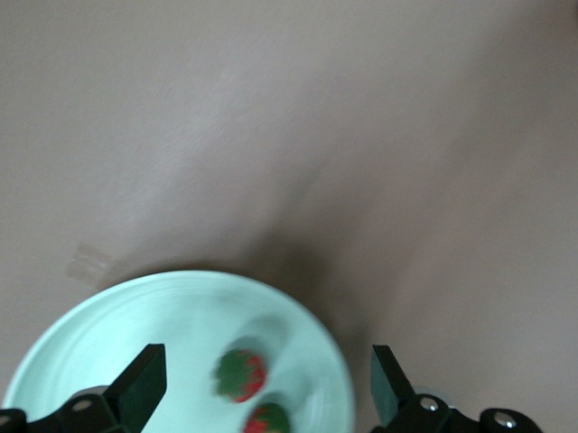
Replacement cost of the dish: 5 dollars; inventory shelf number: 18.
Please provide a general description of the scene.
A round, pale turquoise plate rests on a plain greyish-beige surface, holding two small red and green objects that resemble strawberries. Two black gripper fingers extend into view from the lower left and lower right. Soft shadows fall across the surface beyond the plate.

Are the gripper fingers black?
Yes, the gripper fingers are black.

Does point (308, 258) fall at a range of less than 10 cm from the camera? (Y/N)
N

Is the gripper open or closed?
The gripper is open, with its two fingers spread well apart.

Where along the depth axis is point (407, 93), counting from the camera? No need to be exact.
22 cm

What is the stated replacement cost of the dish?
The stated replacement cost of the dish is 5 dollars.

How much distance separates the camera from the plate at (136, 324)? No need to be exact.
21 cm

